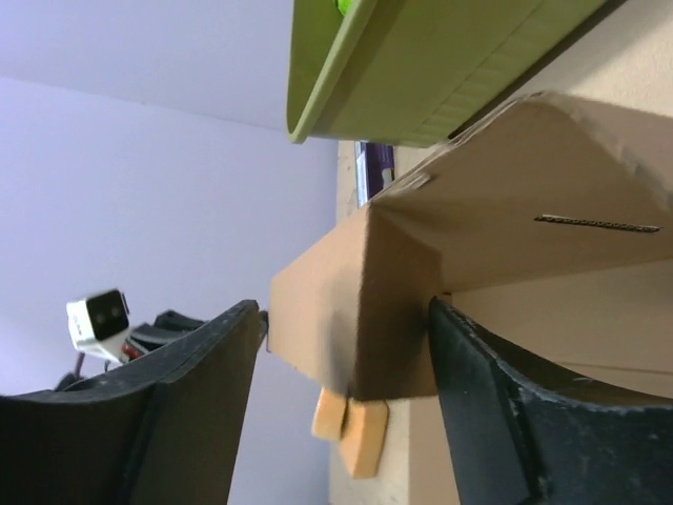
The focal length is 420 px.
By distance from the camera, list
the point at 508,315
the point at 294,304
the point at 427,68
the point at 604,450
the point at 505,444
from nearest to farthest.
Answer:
1. the point at 604,450
2. the point at 505,444
3. the point at 294,304
4. the point at 427,68
5. the point at 508,315

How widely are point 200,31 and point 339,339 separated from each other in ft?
2.05

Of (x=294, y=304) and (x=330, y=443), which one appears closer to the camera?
(x=294, y=304)

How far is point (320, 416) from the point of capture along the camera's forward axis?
56.9cm

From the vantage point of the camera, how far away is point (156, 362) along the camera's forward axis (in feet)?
0.29

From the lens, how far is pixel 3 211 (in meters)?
0.67

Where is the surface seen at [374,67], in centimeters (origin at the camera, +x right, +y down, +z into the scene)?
(2.1, -13.6, 29.3)

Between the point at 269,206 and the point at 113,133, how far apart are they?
1.030 ft

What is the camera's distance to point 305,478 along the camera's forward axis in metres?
0.73

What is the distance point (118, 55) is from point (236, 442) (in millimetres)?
729

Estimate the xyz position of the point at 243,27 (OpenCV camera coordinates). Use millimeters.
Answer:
(-147, -335, 595)

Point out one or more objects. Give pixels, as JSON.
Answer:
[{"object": "box", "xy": [494, 242]}]

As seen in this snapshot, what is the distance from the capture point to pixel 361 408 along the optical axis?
1.715 ft

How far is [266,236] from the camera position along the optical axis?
0.81m

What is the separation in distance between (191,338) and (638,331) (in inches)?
9.42

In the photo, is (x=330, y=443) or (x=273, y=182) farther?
(x=273, y=182)

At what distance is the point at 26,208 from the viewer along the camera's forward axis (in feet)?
2.25

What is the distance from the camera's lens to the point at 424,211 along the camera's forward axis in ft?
0.46
